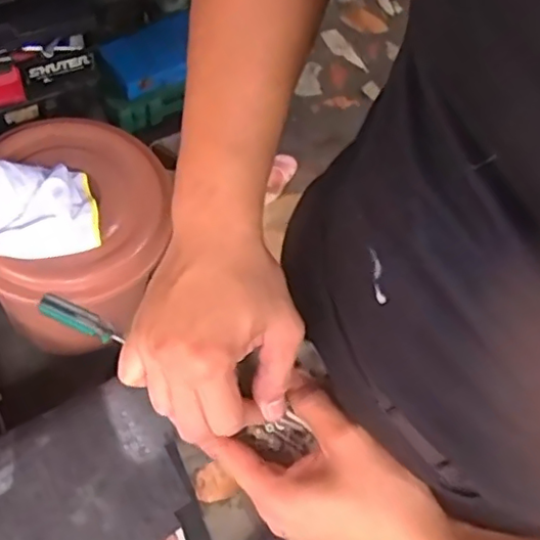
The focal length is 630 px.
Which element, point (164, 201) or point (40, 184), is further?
point (164, 201)

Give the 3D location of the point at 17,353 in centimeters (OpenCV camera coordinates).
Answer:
(-52.4, 17.4, 126.2)

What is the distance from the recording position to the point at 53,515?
928mm

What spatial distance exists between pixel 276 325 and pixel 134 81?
41.37 inches

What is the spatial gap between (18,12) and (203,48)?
2.424ft

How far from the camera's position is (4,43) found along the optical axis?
3.348 feet

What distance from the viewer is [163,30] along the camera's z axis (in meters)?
1.320

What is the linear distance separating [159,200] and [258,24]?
28.75 inches

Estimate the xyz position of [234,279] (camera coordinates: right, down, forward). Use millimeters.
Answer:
(-22, 5, 371)

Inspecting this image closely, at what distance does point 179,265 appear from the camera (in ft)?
1.258

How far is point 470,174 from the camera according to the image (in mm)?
275

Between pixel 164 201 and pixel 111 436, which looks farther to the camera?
pixel 164 201

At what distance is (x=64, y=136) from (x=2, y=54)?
0.181 meters

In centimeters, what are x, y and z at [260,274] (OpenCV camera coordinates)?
(-0.7, 0.2, 38.3)

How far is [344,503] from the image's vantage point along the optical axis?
38.6 cm

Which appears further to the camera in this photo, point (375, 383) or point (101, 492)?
point (101, 492)

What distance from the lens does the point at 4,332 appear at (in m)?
1.250

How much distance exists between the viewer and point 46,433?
3.286 feet

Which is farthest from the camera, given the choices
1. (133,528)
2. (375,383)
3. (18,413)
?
(18,413)

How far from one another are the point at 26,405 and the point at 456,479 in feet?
3.603

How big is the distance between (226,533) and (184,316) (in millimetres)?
974

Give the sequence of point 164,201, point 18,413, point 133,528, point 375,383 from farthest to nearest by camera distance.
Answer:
point 18,413 > point 164,201 > point 133,528 > point 375,383

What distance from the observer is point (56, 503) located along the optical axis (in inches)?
36.84
